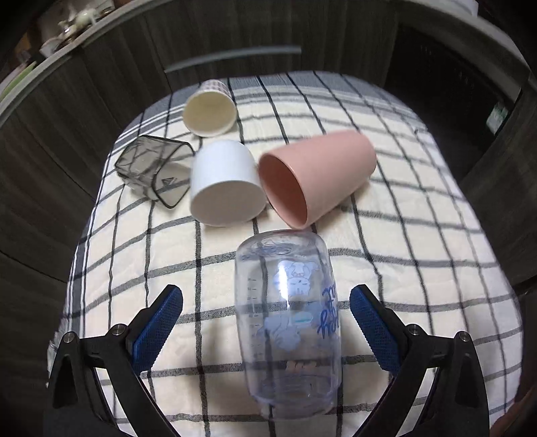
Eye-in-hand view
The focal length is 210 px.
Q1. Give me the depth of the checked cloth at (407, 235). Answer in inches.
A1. Depth: 7.5in.

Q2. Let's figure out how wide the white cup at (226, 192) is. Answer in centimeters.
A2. 5.8cm

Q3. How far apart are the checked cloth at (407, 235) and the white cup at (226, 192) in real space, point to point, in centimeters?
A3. Roughly 19.4cm in a straight line.

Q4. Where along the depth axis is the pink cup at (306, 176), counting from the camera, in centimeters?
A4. 14.6cm, roughly.

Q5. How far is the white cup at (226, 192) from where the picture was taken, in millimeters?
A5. It's roughly 162mm from the lens.

